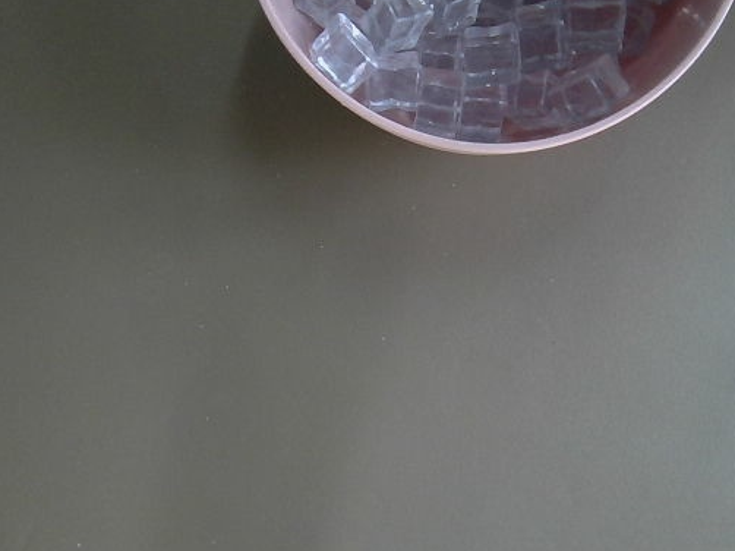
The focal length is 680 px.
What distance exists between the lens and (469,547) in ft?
1.150

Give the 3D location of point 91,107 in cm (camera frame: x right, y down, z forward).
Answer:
(-14.7, -9.0, 37.1)

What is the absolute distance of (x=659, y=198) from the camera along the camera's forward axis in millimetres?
350

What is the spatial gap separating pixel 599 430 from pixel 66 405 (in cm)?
28.3

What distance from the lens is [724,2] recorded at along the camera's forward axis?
260 mm

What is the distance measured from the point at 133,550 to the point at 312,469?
105 millimetres

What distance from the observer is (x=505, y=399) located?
0.352 meters

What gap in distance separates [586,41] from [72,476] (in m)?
0.337

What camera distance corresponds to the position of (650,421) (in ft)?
1.137

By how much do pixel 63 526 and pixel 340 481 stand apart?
0.493ft

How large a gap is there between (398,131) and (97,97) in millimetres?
192

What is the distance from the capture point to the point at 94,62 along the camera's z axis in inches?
14.66

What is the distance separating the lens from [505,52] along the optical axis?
30.5cm

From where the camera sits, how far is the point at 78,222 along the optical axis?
14.55 inches

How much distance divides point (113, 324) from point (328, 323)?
0.115 m

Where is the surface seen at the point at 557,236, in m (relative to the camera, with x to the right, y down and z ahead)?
(0.100, -0.020, 0.353)

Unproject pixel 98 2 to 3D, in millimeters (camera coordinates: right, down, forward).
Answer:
(-144, -146, 373)

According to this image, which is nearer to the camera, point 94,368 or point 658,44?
point 658,44

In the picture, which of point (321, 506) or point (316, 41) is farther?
point (321, 506)

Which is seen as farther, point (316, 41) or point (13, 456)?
point (13, 456)

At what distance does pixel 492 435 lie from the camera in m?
0.352
